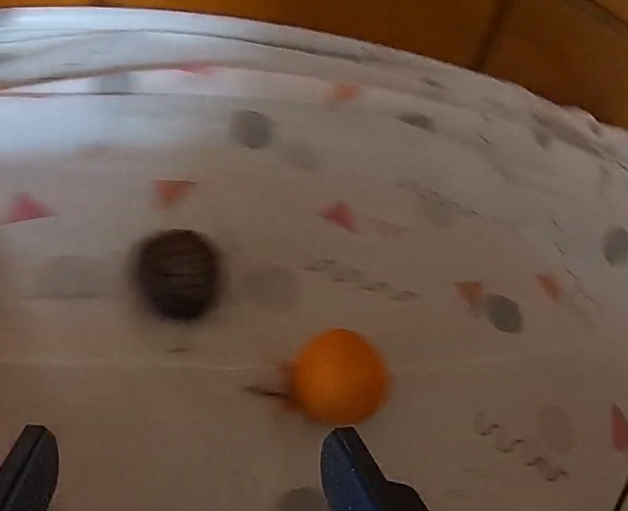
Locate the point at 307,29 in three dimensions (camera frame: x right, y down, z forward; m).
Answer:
(0.003, -0.210, 0.437)

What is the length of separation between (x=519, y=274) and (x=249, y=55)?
265 millimetres

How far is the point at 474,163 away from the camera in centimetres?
37.5

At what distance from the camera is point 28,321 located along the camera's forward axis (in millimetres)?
192

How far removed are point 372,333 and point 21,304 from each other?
0.566 feet

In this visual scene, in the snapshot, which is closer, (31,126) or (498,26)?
(31,126)

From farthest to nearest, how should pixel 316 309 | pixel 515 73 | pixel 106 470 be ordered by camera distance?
pixel 515 73
pixel 316 309
pixel 106 470

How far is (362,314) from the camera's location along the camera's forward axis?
26.3cm

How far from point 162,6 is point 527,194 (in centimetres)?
33.9

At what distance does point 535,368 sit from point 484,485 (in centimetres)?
9.2

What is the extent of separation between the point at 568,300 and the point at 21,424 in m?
0.35

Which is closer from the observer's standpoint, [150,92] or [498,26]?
[150,92]

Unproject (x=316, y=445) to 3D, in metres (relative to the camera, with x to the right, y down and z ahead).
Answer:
(0.003, 0.079, 0.203)

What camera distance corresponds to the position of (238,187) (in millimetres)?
298

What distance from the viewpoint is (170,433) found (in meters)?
0.18

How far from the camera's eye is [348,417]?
0.20 metres

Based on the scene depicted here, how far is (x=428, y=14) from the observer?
17.86 inches

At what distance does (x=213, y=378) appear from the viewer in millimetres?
207

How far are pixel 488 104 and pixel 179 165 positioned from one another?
358 millimetres

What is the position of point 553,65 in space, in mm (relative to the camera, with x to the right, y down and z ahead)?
(298, -225, 522)

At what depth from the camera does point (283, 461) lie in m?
0.19

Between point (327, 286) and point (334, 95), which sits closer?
point (327, 286)

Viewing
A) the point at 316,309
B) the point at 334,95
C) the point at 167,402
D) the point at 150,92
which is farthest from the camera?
the point at 334,95
